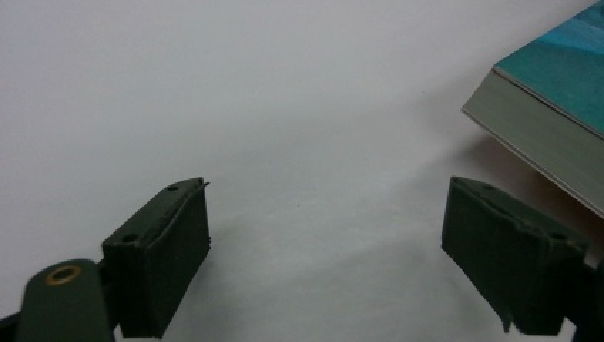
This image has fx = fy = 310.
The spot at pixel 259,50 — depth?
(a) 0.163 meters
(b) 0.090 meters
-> (a)
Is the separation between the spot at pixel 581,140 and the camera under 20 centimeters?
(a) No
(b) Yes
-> (b)
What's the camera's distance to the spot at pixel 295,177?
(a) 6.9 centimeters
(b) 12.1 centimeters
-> (b)
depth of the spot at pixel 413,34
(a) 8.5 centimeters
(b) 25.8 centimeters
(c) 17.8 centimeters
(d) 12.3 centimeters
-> (c)
